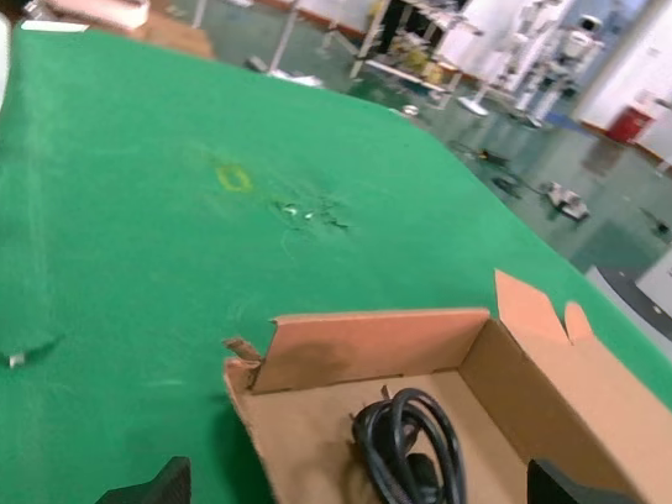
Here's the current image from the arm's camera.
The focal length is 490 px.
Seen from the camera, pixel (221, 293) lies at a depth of 323 mm.
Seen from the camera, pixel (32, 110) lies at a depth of 391 mm.
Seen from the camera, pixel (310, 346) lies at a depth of 265 mm.
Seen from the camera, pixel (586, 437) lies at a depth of 290 mm.
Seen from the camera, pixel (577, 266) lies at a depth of 2928 mm.
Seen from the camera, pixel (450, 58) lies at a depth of 4873 mm.
